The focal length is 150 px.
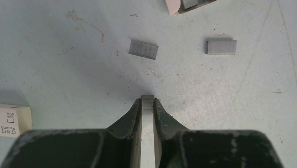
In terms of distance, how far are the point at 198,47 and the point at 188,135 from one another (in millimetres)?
125

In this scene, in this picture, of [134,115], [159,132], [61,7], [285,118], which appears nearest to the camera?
[159,132]

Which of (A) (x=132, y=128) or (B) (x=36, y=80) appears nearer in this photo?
(A) (x=132, y=128)

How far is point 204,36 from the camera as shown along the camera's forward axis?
5.54 inches

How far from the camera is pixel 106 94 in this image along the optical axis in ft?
0.50

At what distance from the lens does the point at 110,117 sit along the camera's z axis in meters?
0.16

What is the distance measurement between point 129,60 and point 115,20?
1.48 inches

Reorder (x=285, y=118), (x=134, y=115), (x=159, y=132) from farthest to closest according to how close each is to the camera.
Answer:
(x=285, y=118) > (x=134, y=115) > (x=159, y=132)

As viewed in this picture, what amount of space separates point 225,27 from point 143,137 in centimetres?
13.8

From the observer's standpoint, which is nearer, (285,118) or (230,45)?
(230,45)

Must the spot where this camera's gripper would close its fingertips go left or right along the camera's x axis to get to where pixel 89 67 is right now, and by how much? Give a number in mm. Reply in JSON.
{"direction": "left", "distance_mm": 57}

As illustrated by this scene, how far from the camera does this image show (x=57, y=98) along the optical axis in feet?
0.51

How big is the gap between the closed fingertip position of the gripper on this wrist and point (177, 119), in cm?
3.9

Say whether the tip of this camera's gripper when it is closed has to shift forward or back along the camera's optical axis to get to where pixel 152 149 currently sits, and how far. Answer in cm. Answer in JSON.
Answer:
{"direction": "forward", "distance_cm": 1.9}

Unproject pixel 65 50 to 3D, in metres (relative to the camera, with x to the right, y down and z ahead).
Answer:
(-0.080, -0.033, 0.143)

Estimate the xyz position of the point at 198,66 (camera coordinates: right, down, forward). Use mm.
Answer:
(49, -18, 147)

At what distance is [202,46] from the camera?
0.14 m

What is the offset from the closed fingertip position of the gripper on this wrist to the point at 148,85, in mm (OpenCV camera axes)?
(1, -16, 2)

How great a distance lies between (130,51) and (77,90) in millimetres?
67

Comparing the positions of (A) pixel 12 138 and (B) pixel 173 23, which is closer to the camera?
(B) pixel 173 23

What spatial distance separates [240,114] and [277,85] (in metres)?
0.05

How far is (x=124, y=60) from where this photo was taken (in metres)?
0.14

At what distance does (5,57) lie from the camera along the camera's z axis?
144 millimetres

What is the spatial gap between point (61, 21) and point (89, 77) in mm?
57

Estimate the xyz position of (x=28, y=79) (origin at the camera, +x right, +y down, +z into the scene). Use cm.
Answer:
(-12.1, -0.5, 14.9)

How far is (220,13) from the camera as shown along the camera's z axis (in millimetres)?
136

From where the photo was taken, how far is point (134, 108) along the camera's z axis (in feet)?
0.38
